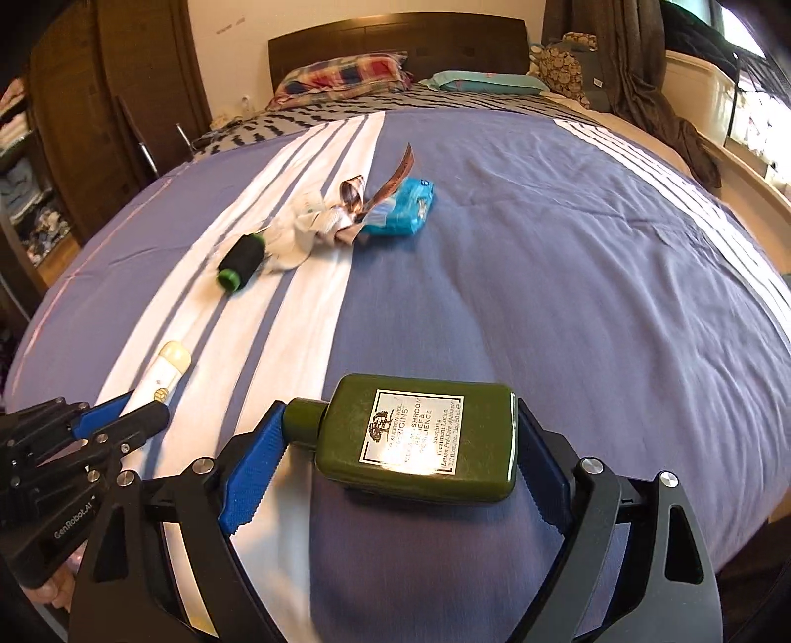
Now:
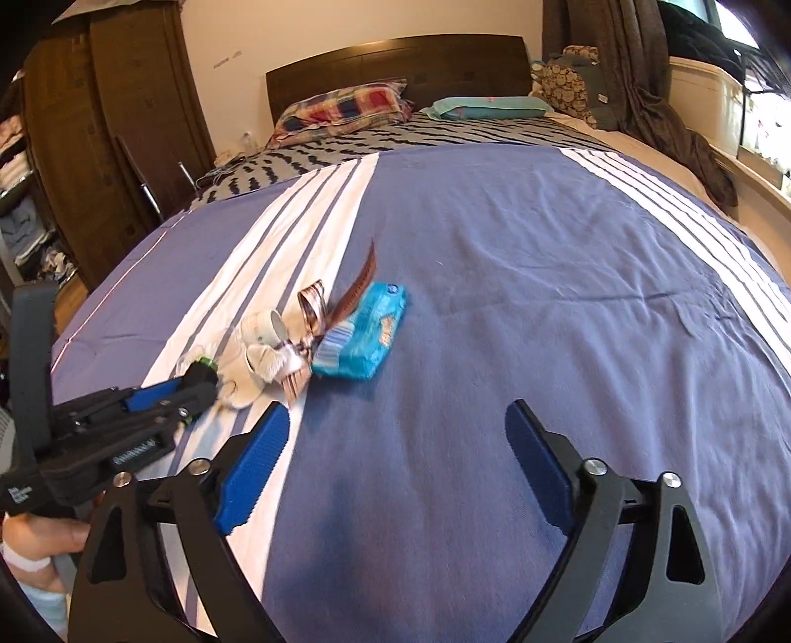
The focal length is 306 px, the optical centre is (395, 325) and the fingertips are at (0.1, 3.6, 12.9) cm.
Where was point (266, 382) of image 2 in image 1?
[319, 237]
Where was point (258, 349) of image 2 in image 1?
[309, 216]
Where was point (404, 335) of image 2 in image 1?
[435, 216]
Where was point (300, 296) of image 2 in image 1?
[344, 185]
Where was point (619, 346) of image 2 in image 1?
[610, 240]
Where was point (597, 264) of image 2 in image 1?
[587, 193]
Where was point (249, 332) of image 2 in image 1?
[300, 206]
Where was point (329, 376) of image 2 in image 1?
[375, 234]
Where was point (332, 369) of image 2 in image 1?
[380, 227]
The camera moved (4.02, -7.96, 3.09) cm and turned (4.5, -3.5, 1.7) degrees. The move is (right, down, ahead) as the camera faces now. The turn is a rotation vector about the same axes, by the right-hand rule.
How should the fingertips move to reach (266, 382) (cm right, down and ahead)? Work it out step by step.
Match in image 1: (319, 237)
Lens distortion: too large to triangulate
Depth by eye ≈ 19.9 cm
Right of the camera ≈ -9.1 cm
Down from the camera ≈ 4.0 cm
From the fingertips = (right, down, depth) − fingertips = (-9.1, 4.0, 19.9) − (0.1, 3.6, 12.9) = (-9.2, 0.4, 7.0) cm
Between the fingers? no
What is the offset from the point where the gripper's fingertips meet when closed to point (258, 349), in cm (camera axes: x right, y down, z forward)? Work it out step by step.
Match in image 1: (309, 216)
Lens distortion: too large to triangulate
Depth by eye ≈ 19.6 cm
Right of the camera ≈ -9.5 cm
Down from the camera ≈ 1.6 cm
From the fingertips = (right, down, depth) − fingertips = (-9.5, 1.6, 19.6) − (0.1, 3.6, 12.9) = (-9.6, -2.0, 6.7) cm
Between the fingers? no
